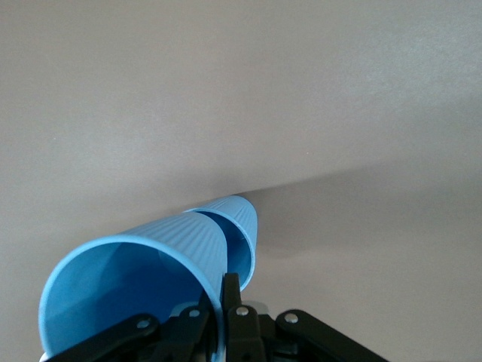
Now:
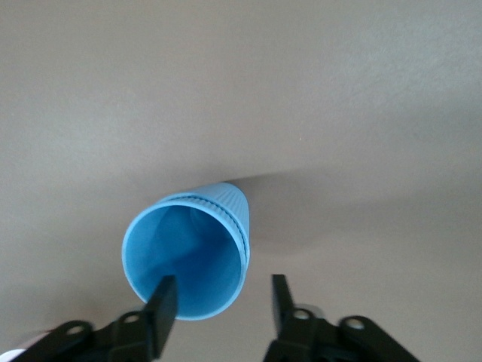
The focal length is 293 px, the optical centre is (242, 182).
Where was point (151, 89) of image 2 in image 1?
[167, 111]
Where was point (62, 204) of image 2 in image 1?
[88, 217]
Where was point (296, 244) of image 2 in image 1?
[305, 251]
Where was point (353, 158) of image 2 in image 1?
[356, 169]
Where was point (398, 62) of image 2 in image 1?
[396, 78]
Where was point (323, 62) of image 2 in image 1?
[324, 81]
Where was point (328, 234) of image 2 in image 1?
[335, 241]
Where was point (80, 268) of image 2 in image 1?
hidden
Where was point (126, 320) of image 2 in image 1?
on the gripper
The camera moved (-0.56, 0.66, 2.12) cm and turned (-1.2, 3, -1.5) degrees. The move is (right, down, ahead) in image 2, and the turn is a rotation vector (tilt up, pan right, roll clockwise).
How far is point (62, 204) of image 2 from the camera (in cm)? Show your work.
Match in image 1: (88, 217)
Lens distortion: small
With the camera's turn undone = (88, 217) rotated by (1.2, -3, 1.5) degrees = (67, 207)
Shift in x = 67 - 62 = 5 px, too small to triangulate
Depth by eye ≈ 33.5 cm
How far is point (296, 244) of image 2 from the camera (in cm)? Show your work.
Match in image 1: (305, 251)
Lens distortion: small
With the camera's turn undone = (305, 251) rotated by (1.2, -3, 1.5) degrees = (287, 245)
Shift in x = 287 - 296 = -9 px, too small to triangulate
Depth by eye ≈ 30.6 cm
